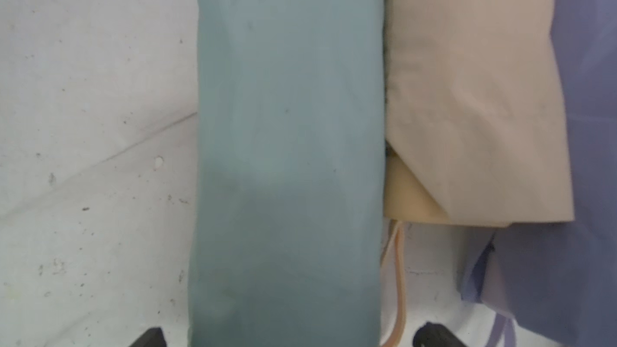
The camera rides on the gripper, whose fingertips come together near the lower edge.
The left/right displacement of the filled mint sleeve @ (286, 147) relative to the tool tip is 0.003 meters left.
To point right at the filled mint sleeve @ (286, 147), the image-frame shift for the gripper is up.
